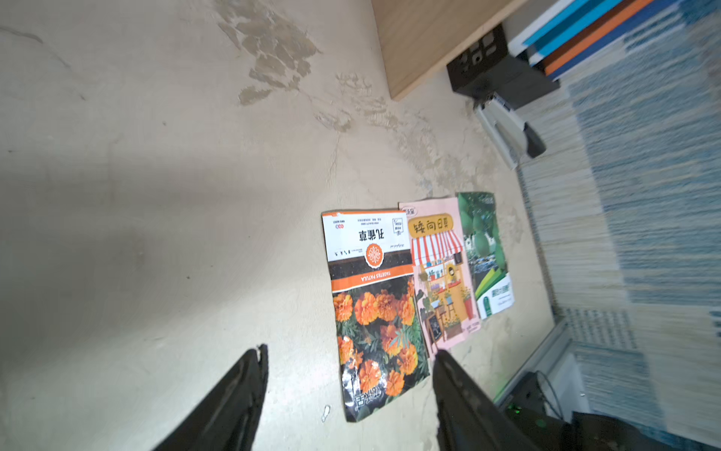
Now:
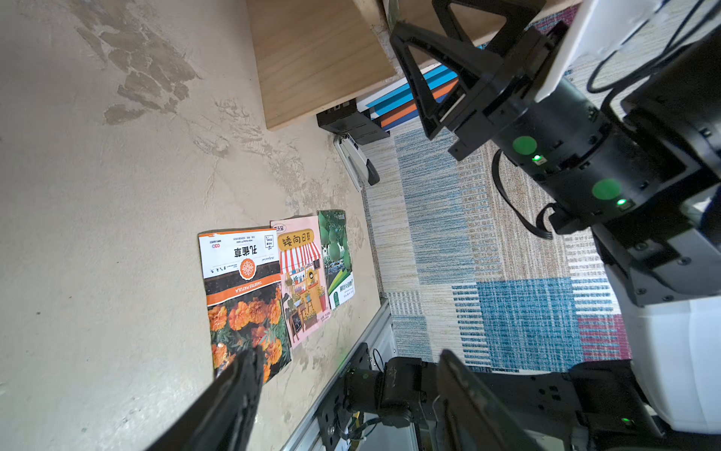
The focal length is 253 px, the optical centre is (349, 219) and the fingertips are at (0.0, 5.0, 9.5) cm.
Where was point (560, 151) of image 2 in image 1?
out of view
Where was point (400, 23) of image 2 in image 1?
out of view
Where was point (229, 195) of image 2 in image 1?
[352, 173]
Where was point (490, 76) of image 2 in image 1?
out of view
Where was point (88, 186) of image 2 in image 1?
[226, 163]
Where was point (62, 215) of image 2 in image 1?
[206, 189]
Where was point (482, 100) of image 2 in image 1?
out of view
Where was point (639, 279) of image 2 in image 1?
out of view
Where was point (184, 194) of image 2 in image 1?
[308, 171]
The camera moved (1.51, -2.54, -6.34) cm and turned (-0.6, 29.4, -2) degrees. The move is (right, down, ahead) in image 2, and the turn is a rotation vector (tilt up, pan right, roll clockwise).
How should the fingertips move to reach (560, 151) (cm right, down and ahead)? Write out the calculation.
Match in image 1: out of view, so can't triangulate
Estimated depth: about 17.3 cm
Right of the camera: about 14.6 cm
Down from the camera: about -4.4 cm
From the fingertips = (right, down, depth) - fingertips = (14.6, -4.4, 17.3) - (0.0, 5.0, 9.5) = (14.6, -9.4, 7.8) cm
Between the fingers? no
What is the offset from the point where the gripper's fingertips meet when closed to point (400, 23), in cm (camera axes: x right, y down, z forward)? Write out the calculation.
Match in image 1: out of view, so can't triangulate
Estimated depth: about 17.7 cm
Right of the camera: about 3.7 cm
Down from the camera: about -12.9 cm
From the fingertips = (right, down, depth) - fingertips = (3.7, -12.9, 17.7) - (0.0, 5.0, 9.5) = (3.7, -17.9, 8.2) cm
Between the fingers? no
